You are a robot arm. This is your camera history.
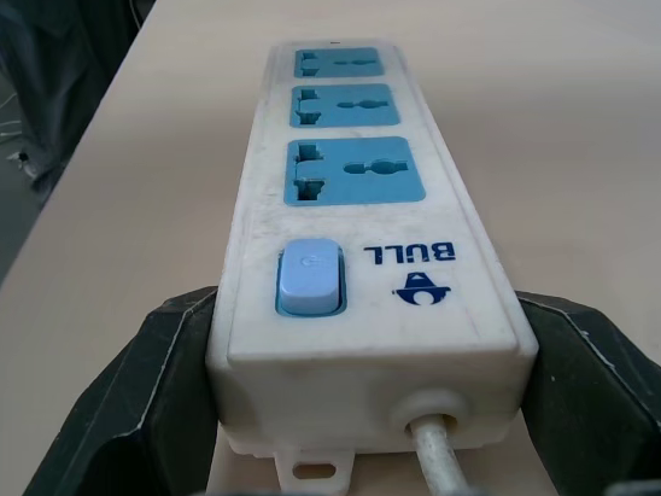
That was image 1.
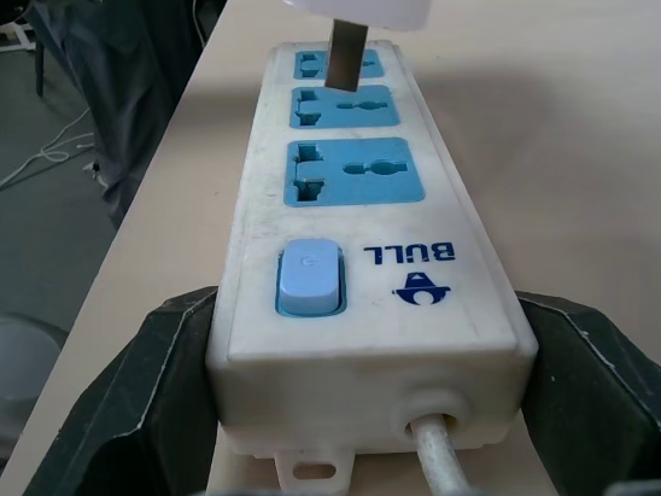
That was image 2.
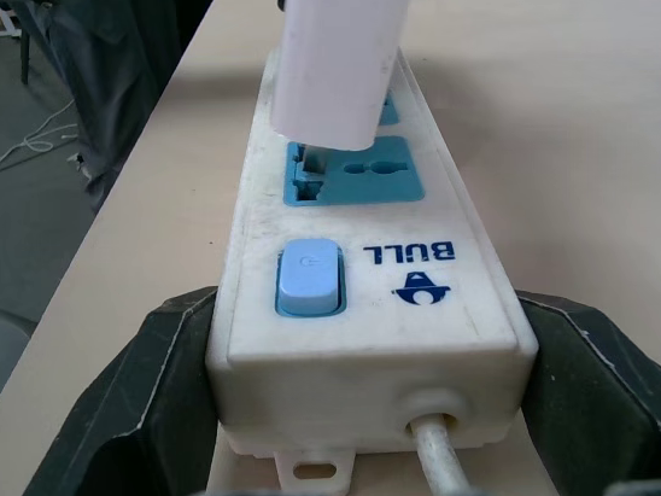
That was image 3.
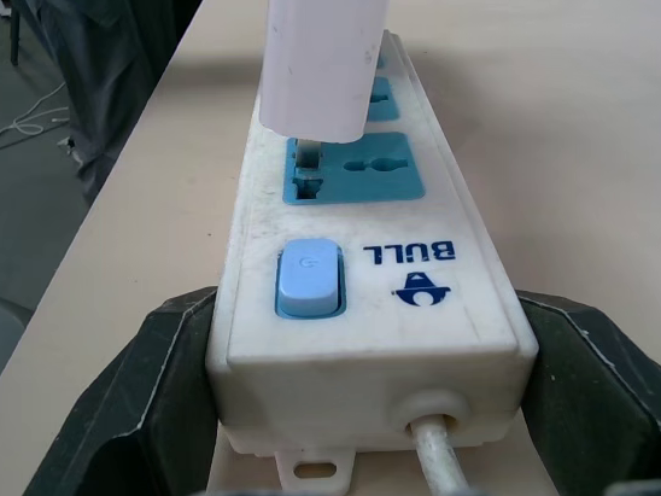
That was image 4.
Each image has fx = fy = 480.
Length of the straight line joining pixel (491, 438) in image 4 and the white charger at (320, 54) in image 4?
7.8cm

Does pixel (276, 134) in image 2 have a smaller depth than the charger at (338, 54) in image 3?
no

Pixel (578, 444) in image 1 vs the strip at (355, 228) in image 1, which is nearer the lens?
pixel (578, 444) in image 1

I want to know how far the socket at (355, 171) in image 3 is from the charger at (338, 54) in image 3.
3.7cm

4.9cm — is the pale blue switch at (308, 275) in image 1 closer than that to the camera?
no

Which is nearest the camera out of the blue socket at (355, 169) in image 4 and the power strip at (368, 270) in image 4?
the power strip

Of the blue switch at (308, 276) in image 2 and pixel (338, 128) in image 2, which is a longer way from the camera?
pixel (338, 128) in image 2

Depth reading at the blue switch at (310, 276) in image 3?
8.3cm

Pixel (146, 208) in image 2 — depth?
19.5cm

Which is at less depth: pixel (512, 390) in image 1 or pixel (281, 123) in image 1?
pixel (512, 390) in image 1

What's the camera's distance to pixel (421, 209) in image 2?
10.1cm

